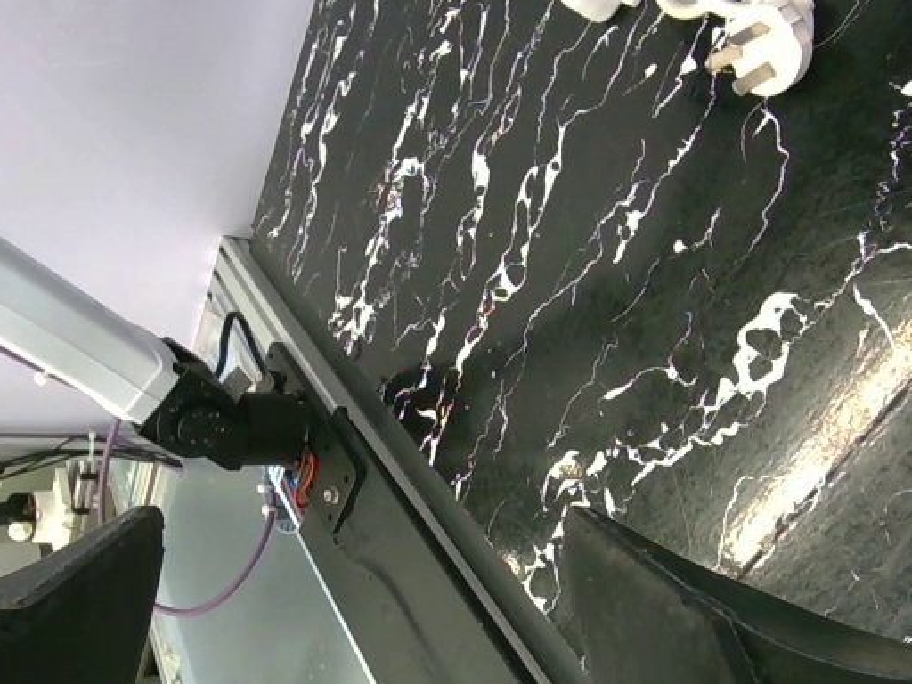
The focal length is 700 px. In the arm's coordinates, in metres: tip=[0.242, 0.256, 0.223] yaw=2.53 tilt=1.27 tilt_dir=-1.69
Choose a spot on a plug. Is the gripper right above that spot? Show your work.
Plug: at (766, 32)
Going straight down, the gripper lands at: (829, 519)
Error right in the picture ≈ 0.007 m (measured parallel to the ground, though from here the point appears left of the landing spot)
Error up in the picture ≈ 0.187 m
Picture right, in the arm's axes = (cos(yaw), sin(yaw)) = (cos(2.53), sin(2.53)) = (-0.819, 0.574)
Picture up, in the arm's axes = (-sin(yaw), cos(yaw)) = (-0.574, -0.819)
Move = error right * picture right + error up * picture up = 0.007 * (-0.819, 0.574) + 0.187 * (-0.574, -0.819) = (-0.113, -0.149) m
New position = tip + move = (0.242, 0.256) + (-0.113, -0.149) = (0.129, 0.107) m
Distance to move = sqrt((-0.113)^2 + (-0.149)^2) = 0.187 m
Lined up (within 0.02 m)? 0.187 >= 0.02, so no
